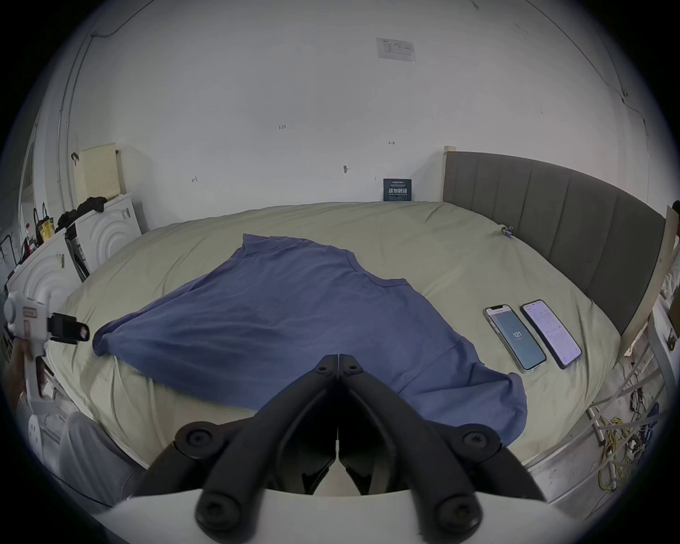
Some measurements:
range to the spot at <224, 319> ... 30.9 cm
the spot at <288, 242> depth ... 53.2 cm
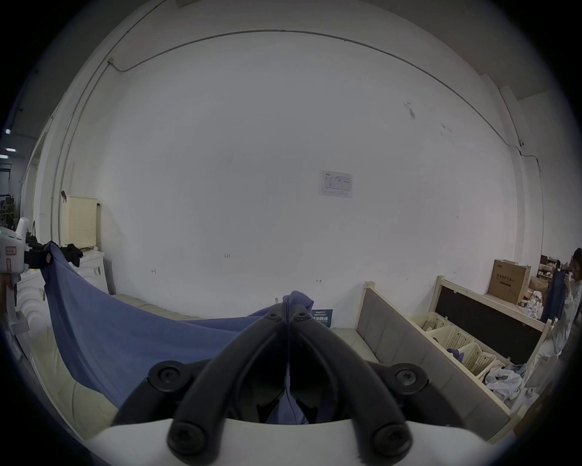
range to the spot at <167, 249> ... 103.3 cm
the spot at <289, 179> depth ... 104.4 cm
